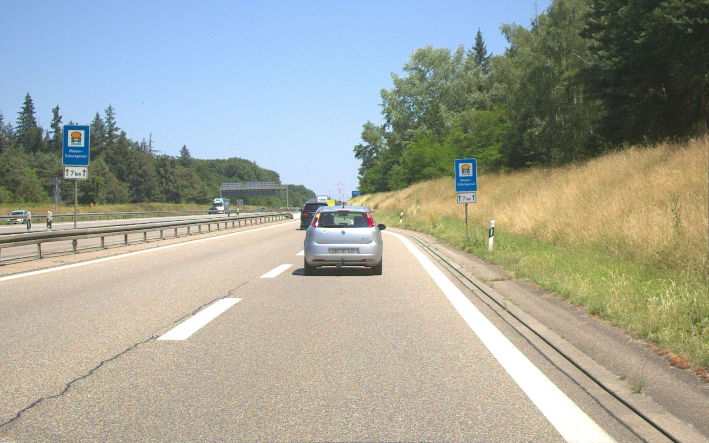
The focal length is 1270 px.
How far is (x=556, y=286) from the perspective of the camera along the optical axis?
2099 centimetres

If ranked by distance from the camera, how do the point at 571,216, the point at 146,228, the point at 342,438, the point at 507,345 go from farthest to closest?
1. the point at 146,228
2. the point at 571,216
3. the point at 507,345
4. the point at 342,438

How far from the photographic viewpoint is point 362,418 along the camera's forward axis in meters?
9.06

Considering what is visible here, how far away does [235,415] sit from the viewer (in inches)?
361

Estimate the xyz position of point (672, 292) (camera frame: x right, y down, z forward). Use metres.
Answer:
(4.27, 1.00, 16.82)

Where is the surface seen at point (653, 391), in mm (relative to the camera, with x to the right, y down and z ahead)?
(2428, 1397, 10188)

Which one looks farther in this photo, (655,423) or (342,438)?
(655,423)

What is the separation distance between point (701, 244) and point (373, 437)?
13690mm

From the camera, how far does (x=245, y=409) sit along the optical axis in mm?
9500

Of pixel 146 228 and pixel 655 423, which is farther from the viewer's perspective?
pixel 146 228

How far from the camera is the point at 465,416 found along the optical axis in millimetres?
9205

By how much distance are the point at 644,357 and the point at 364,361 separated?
270cm

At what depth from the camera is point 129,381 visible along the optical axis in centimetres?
1085

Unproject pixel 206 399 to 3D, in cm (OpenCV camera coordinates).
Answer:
(-113, 141, 985)

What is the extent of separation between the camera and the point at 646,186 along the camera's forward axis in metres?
32.4

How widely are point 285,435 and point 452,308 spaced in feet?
33.0

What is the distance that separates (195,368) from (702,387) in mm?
4511

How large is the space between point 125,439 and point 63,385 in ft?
8.42

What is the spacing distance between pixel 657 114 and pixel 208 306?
49073 mm

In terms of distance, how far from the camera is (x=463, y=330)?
15.2 meters

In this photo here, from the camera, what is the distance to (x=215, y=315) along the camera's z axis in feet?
55.5

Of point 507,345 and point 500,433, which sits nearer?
point 500,433

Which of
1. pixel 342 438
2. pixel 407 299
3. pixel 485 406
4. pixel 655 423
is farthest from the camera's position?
pixel 407 299
